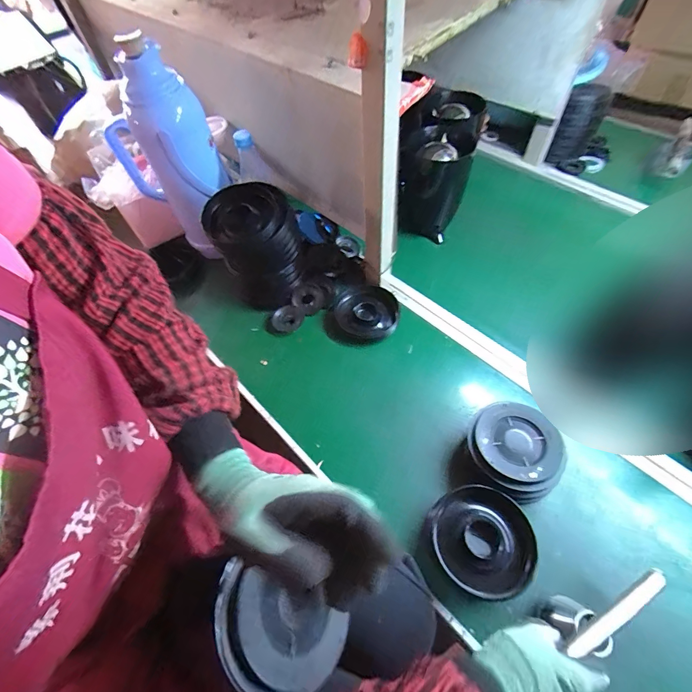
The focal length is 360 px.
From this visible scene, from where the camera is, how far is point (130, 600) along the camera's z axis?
1.149 ft

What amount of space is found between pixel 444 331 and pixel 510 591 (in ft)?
1.30

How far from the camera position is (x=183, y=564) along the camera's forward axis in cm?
37.9

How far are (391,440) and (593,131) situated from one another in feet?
2.81

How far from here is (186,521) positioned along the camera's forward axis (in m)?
0.39

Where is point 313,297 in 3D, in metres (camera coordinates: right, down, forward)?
(-0.063, -0.093, 0.701)

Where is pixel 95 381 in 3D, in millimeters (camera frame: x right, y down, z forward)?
(-181, 26, 262)

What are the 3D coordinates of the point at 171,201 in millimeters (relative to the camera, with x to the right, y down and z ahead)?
(-354, -293, 735)

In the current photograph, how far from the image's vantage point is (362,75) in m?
0.45

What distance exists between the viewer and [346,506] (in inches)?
10.70

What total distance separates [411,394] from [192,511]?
14.16 inches

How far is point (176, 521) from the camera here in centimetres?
38.9

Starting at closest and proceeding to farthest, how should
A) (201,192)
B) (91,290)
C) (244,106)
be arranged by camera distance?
(91,290)
(201,192)
(244,106)

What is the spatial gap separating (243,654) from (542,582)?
1.232 feet

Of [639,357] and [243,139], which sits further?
[639,357]

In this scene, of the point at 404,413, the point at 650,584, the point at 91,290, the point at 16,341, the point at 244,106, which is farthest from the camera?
the point at 244,106

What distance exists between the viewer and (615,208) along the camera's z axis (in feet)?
2.65

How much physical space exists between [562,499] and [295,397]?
0.42 m

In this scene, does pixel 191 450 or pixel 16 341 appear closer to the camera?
pixel 16 341

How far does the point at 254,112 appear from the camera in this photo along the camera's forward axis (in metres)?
0.74

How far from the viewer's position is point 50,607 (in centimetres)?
25.1

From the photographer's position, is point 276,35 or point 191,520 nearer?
point 191,520

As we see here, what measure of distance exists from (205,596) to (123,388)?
0.790ft
